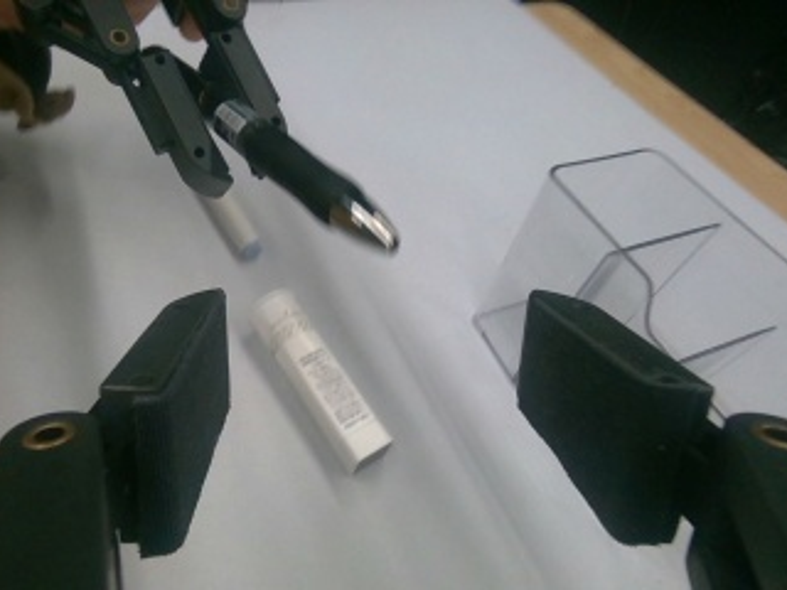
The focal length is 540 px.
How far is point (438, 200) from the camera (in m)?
0.352
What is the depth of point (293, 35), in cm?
46.5
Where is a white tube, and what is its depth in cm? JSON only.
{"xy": [323, 379], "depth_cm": 23.4}
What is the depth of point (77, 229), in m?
0.300
